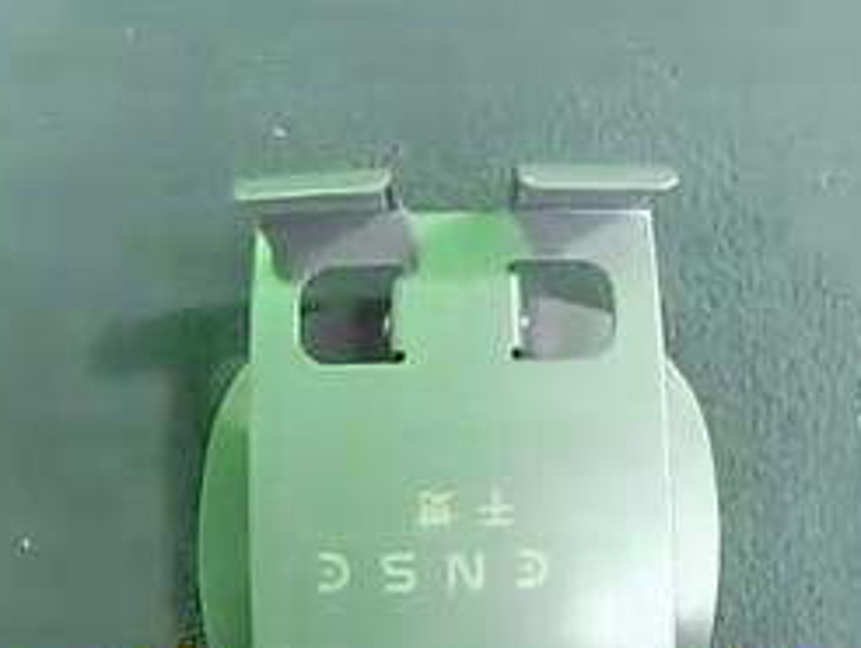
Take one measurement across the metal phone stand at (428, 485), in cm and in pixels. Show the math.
Physical size ≈ 8.3 cm
Endpoints: (201, 485), (712, 485)
Apparent size = 712 − 201 = 511 px
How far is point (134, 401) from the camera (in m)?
0.119
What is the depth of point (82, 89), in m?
0.127
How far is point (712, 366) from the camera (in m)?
0.120
